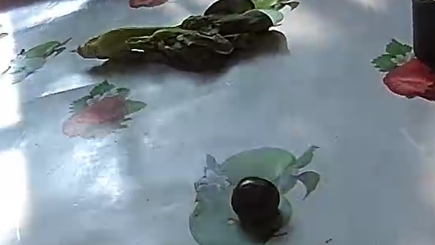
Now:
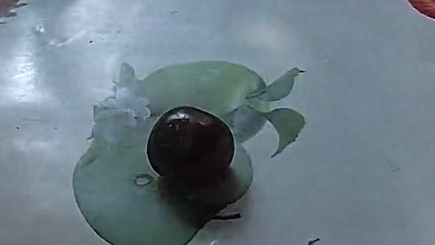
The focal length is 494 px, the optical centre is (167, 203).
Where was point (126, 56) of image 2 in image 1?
[208, 149]
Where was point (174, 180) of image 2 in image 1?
[249, 219]
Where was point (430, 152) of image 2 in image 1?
[397, 183]
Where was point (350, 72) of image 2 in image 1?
[347, 142]
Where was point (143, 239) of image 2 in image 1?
out of view
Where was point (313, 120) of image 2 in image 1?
[325, 175]
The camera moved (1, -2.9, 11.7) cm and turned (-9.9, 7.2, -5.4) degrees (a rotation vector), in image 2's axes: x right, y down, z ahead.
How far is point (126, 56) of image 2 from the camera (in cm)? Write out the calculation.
In image 1: (208, 149)
Lens distortion: too large to triangulate
Depth by eye: about 20.2 cm
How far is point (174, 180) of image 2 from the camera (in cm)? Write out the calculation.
In image 1: (249, 219)
Lens distortion: small
Without the rotation = (249, 219) rotated by (9.9, -7.2, 5.4) degrees = (189, 138)
Disparity in y = 138 - 180 = -42 px
Pixels from centre = 138 - 203 = -65 px
Depth = (focal length * move down - pixels from centre * move ahead) / disparity = (494 * (-2.9) - (-65) * 11.7) / (-42) = (-1432.6 - (-760.5)) / (-42) = -672.1 / (-42) = 16.0 cm
